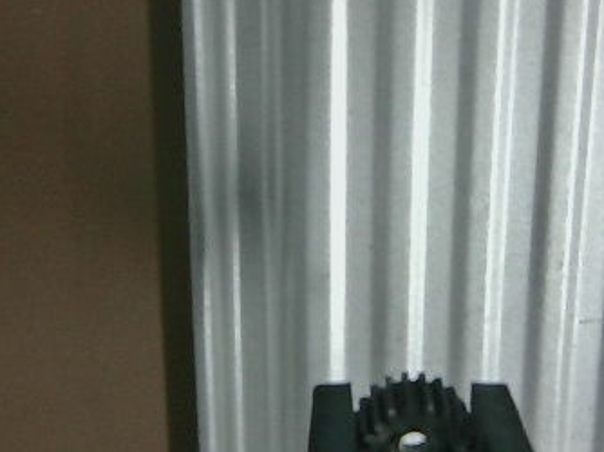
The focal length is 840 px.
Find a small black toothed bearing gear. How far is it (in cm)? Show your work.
Position in the image: (415, 433)
Edge pixels: (357, 442), (472, 442)
Span in pixels = 472 - 357 = 115 px
Physical span ≈ 1.9 cm
Distance = focal length · physical span / span in pixels = 840 · 1.9 / 115 = 13.9 cm
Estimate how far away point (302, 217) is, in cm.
20.5
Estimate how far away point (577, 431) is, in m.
0.223
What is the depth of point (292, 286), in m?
0.208
